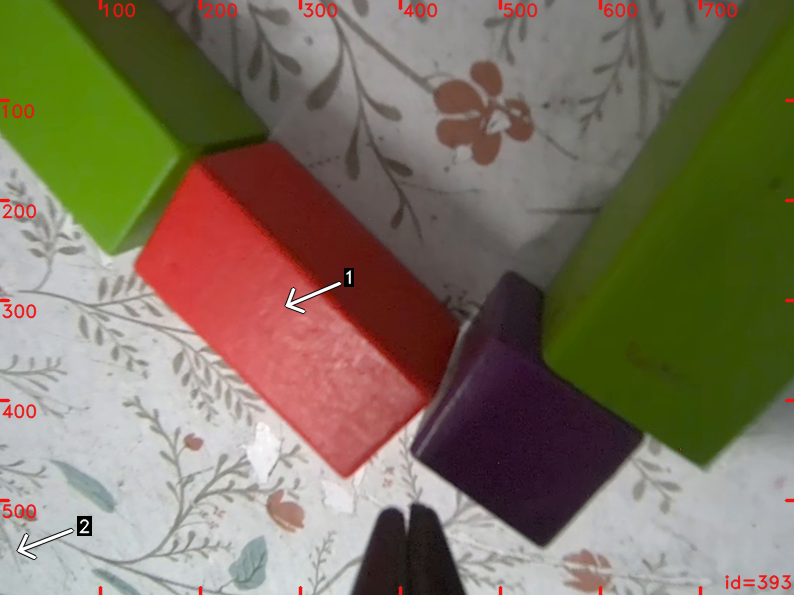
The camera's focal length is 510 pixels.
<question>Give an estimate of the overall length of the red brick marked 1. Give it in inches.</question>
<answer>Measured along its longest side, the red brick marked 1 is about 2.2 in.</answer>
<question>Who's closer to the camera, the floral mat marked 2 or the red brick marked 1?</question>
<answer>Of the two, the floral mat marked 2 and the red brick marked 1, the one nearest the camera is the red brick.</answer>
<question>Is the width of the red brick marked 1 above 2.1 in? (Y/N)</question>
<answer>N</answer>
